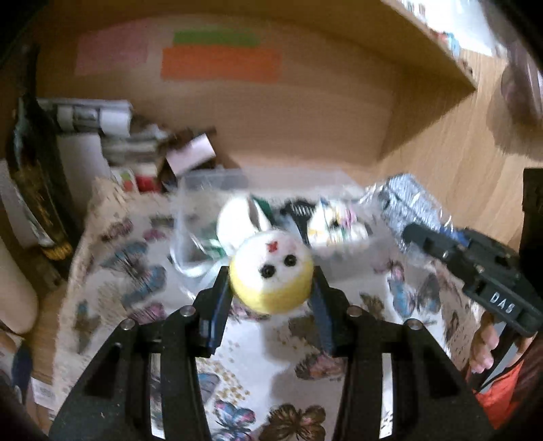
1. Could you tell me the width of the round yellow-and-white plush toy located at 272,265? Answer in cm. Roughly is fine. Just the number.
4
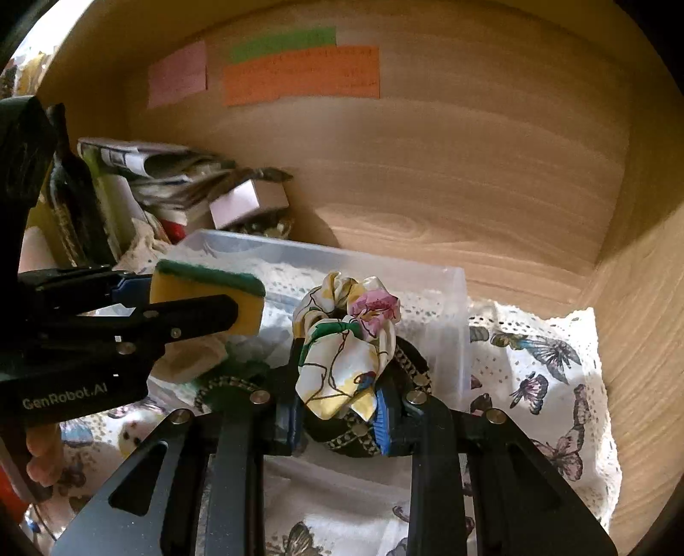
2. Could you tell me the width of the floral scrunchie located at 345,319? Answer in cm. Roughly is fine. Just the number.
3
